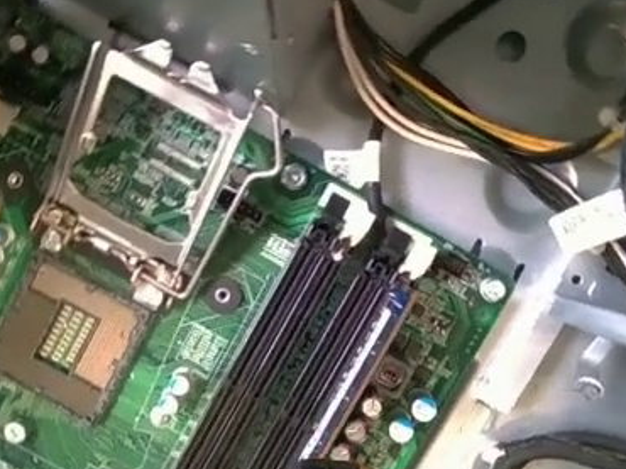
(1) Camera-to-pixel 621,427 range (inches)?
Solution: ~8.9 in
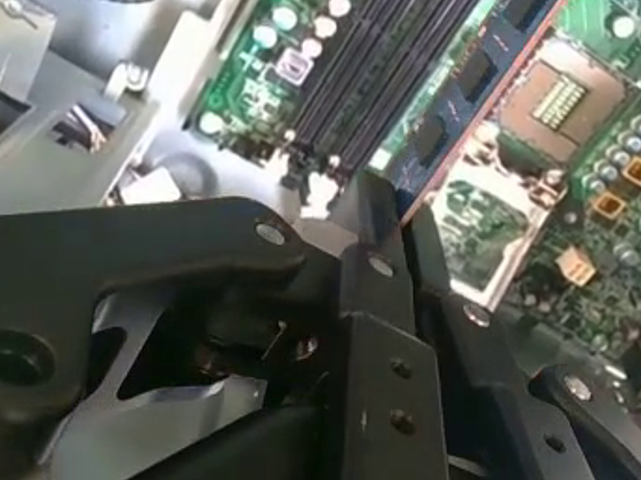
(2) Camera-to-pixel 264,23 range (inches)?
Solution: ~10.5 in
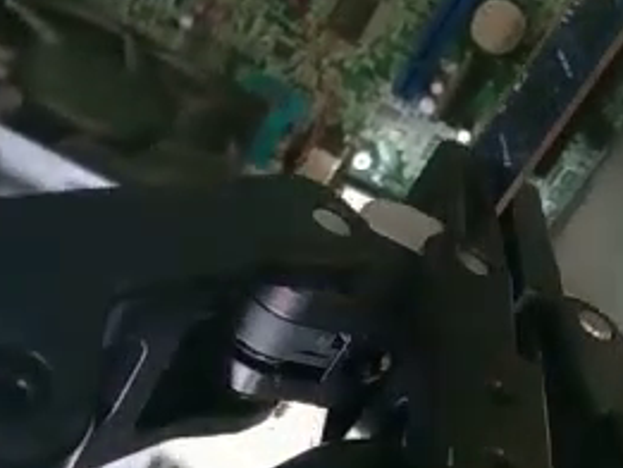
(3) Camera-to-pixel 15,335 range (inches)?
Solution: ~3.1 in
